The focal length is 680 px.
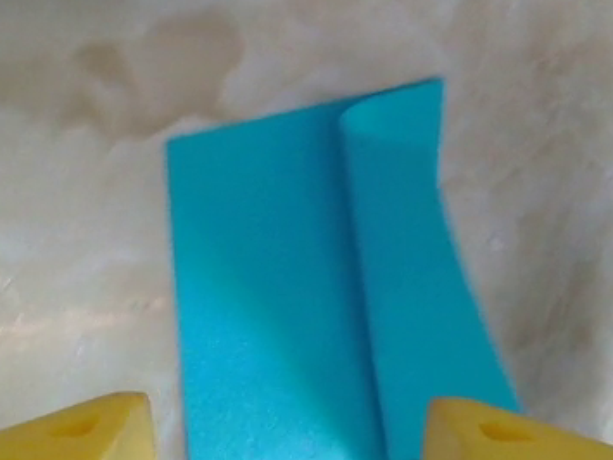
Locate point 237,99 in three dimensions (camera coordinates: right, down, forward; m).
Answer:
(-0.016, -0.031, 0.159)

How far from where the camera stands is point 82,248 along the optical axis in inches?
5.69

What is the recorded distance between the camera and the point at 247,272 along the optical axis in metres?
0.180

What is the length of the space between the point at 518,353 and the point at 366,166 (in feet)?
0.515

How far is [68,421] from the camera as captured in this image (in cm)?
8.3

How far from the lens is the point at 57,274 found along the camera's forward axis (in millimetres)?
143

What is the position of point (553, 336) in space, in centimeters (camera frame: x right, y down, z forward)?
(11.6, 4.9, 32.6)

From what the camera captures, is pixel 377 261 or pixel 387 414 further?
pixel 387 414

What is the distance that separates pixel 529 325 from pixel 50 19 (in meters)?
0.247

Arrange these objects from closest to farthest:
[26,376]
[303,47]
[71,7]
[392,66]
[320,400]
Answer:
1. [71,7]
2. [26,376]
3. [303,47]
4. [392,66]
5. [320,400]

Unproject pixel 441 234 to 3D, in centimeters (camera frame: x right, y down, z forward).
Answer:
(4.2, 0.1, 21.3)

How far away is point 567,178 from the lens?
28.5 cm

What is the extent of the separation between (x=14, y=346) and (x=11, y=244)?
0.023 meters

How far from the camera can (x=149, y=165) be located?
149 millimetres

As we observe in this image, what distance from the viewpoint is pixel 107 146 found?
141 millimetres

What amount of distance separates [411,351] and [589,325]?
17.5 cm

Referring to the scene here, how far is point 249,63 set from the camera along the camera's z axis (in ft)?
0.517

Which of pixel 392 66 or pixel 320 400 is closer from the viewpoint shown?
pixel 392 66

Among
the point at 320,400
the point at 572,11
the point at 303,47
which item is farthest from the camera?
the point at 572,11

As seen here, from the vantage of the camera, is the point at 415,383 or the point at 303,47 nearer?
the point at 303,47

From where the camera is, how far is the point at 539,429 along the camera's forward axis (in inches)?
3.22

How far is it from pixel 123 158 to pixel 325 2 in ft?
0.212
